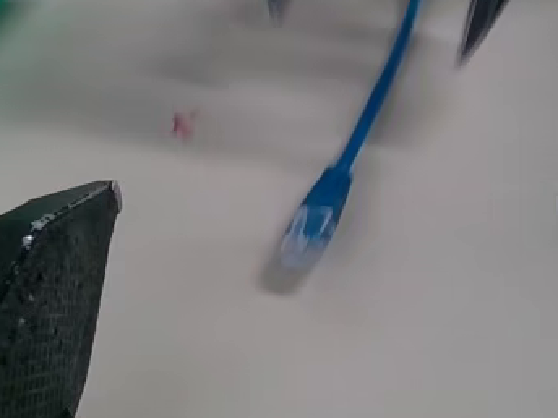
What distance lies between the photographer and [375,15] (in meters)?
0.255

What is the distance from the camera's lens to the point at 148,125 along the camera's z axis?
22.0 centimetres

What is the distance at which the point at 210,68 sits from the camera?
9.32 inches

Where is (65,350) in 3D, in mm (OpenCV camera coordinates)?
(-26, 17, 80)

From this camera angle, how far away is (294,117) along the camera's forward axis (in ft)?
0.730

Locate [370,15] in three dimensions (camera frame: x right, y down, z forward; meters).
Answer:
(0.037, -0.079, 0.255)

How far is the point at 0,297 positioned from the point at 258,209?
0.136 m

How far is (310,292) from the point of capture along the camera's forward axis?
180 mm

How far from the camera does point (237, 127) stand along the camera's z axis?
22.0 centimetres

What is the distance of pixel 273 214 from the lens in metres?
0.197

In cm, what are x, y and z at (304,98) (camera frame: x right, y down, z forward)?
(0.9, -4.0, 22.8)

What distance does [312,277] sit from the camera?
183 mm

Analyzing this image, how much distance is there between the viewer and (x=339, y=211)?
0.194 metres
